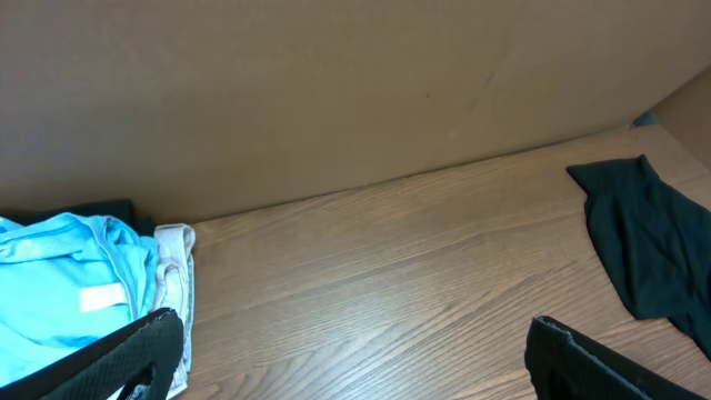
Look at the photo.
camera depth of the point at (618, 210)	72 centimeters
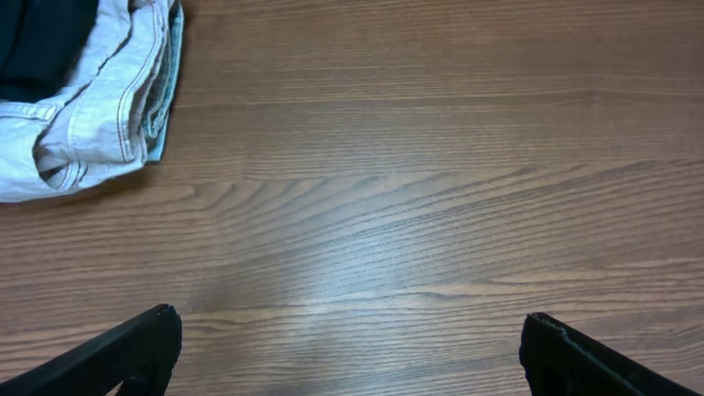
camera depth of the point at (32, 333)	30 centimeters
